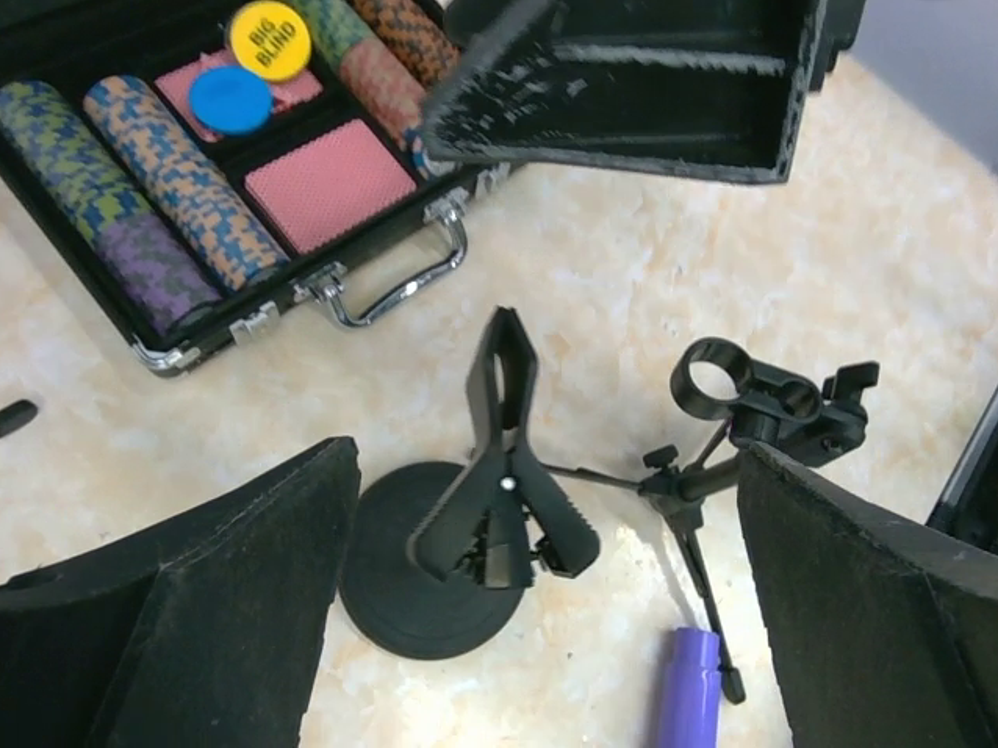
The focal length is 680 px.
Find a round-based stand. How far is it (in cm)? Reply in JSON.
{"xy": [421, 615], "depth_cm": 36.9}
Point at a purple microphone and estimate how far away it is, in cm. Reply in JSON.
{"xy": [689, 709], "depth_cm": 37.1}
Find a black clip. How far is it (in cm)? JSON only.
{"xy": [473, 528], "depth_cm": 18.2}
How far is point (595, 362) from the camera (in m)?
0.46
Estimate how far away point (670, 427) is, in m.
0.46
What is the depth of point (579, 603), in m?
0.40
